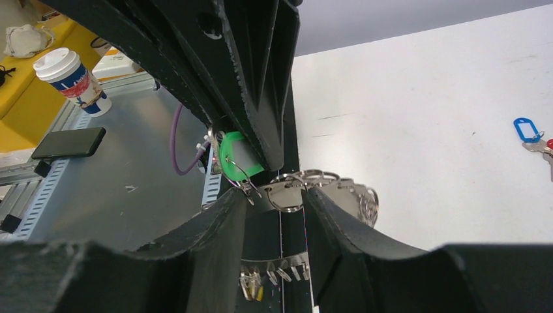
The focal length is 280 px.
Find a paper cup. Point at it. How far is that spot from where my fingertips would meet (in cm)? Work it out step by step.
Where the fingertips would meet: pixel (274, 192), depth ~ 14.9 cm
Paper cup: pixel (60, 70), depth ~ 57.7 cm
Ahead = object depth - fingertip depth = 57.7 - 14.9 = 42.8 cm
Right of the fingertips ~ -44.7 cm
Down from the fingertips ~ -20.2 cm
Distance = sqrt(ahead**2 + right**2 + down**2) = sqrt(42.8**2 + (-44.7)**2 + (-20.2)**2) = 65.1 cm
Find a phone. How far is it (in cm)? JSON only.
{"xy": [66, 143], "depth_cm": 62.6}
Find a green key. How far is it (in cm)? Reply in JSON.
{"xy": [235, 149], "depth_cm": 12.7}
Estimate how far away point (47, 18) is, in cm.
244.6
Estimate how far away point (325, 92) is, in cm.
55.4
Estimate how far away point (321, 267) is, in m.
0.093
